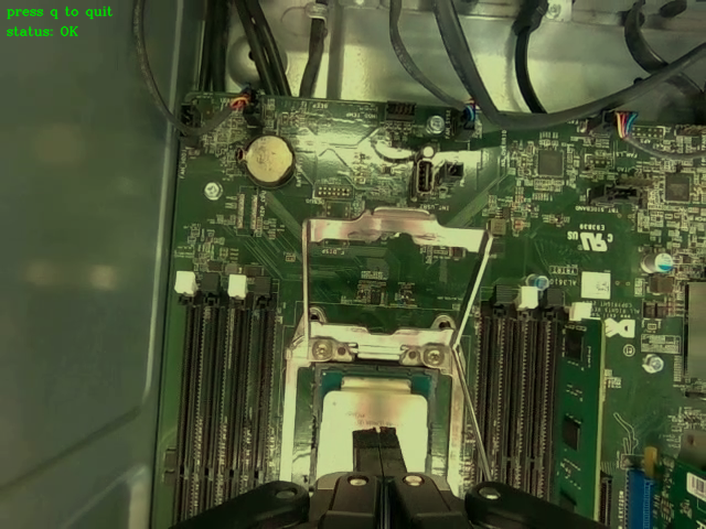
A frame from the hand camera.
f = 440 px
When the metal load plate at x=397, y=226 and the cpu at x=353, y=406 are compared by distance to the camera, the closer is the metal load plate.
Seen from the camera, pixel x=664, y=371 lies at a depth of 18.9 centimetres.
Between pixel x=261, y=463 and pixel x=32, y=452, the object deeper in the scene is pixel x=261, y=463.
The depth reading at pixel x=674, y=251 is 19.2 centimetres.
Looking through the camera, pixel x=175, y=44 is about 18.2 centimetres away.
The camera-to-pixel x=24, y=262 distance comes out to 10.6 centimetres.
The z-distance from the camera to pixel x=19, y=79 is 10.0 centimetres.
